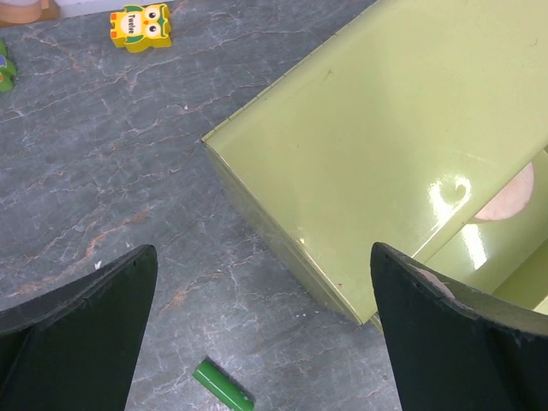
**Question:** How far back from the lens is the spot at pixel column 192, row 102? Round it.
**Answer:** 44 centimeters.

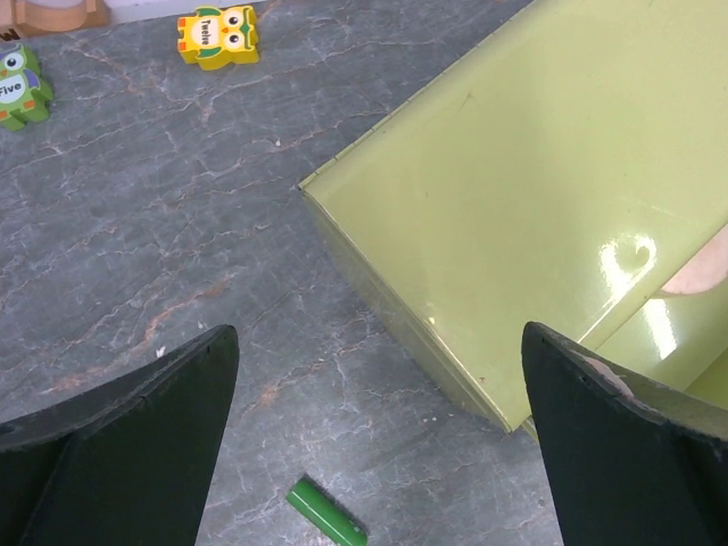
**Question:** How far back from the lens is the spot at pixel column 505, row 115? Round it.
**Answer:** 23 centimeters.

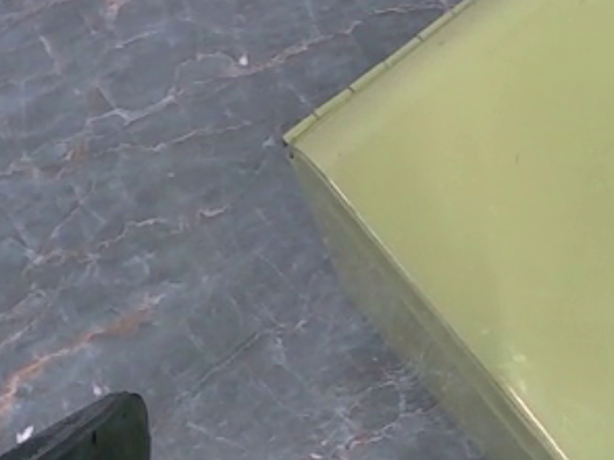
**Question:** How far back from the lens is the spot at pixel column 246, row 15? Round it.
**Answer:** 46 centimeters.

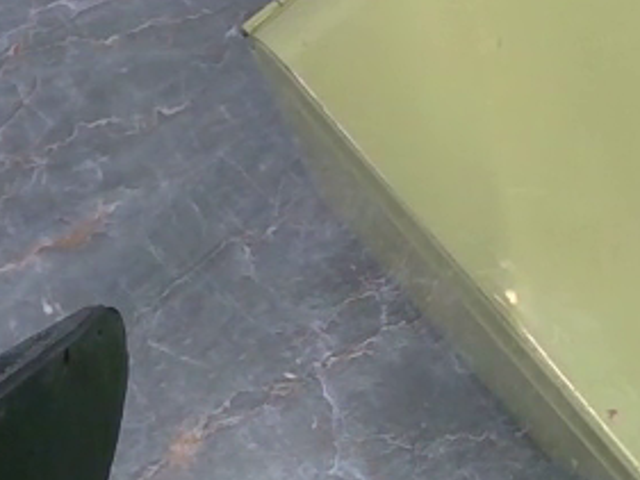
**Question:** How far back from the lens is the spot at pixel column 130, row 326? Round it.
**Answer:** 42 centimeters.

